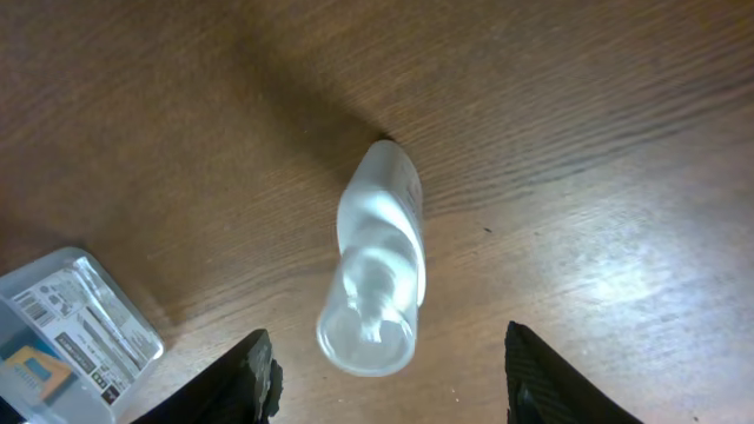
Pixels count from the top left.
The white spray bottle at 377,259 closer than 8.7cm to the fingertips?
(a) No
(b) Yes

b

